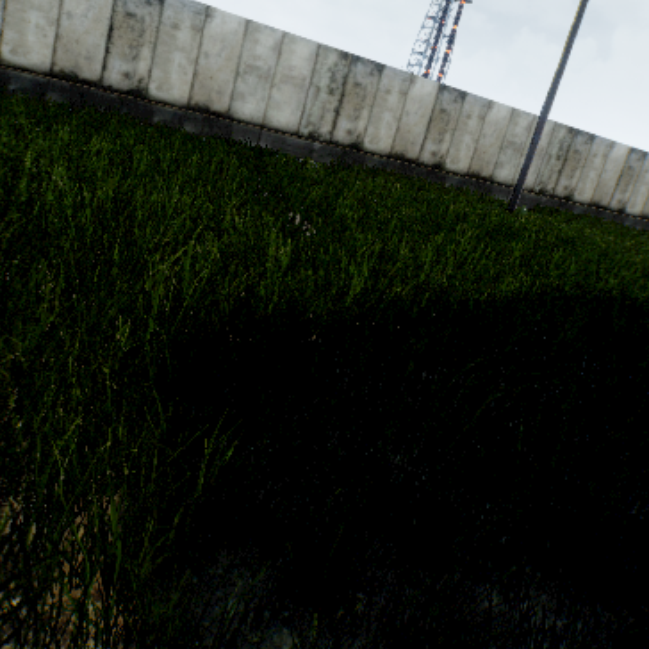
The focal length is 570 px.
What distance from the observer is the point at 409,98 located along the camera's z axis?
18.9 metres

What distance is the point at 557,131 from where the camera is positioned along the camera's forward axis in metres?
22.5

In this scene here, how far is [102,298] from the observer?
136 inches

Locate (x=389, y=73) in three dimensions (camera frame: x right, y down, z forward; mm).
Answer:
(2178, -8440, 18168)

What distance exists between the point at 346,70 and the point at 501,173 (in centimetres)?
817

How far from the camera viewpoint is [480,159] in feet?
70.2

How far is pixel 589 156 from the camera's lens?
2389 cm

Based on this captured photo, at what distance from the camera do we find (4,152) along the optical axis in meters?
6.10

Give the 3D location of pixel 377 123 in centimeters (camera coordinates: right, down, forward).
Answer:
(179, -692, 1878)

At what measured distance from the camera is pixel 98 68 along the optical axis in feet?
47.2

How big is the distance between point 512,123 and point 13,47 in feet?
56.2

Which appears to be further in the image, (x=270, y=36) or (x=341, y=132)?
(x=341, y=132)

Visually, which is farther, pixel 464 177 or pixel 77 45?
pixel 464 177

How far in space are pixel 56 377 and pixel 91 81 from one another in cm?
1439

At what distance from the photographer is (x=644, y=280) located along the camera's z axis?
11.4 meters

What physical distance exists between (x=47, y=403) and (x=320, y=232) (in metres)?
5.69

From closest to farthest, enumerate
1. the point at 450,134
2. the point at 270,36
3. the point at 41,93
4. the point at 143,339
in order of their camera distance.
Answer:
the point at 143,339
the point at 41,93
the point at 270,36
the point at 450,134

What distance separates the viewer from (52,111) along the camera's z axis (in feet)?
38.3

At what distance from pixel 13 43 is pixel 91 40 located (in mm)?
1884

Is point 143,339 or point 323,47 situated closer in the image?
point 143,339

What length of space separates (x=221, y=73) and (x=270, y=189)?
8.01 metres

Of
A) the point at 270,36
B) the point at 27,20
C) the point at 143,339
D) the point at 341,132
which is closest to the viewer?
the point at 143,339

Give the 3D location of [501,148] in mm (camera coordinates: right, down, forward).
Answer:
(6898, -6919, 21633)
